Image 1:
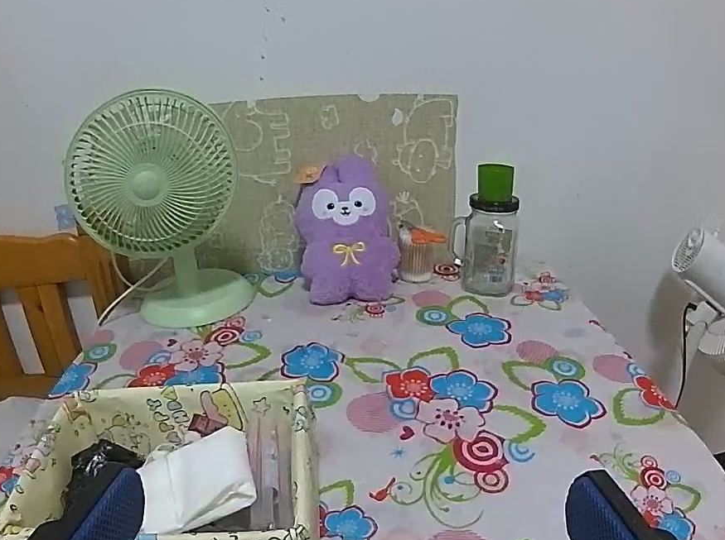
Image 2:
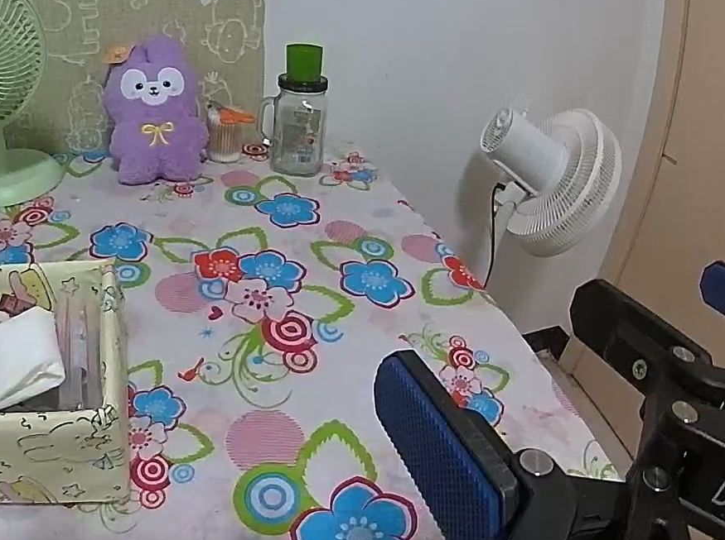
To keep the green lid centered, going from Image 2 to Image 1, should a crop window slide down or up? Down
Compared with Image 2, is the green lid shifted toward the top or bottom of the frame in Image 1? Bottom
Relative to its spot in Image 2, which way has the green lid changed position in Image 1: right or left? Right
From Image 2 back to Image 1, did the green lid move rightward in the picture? Yes
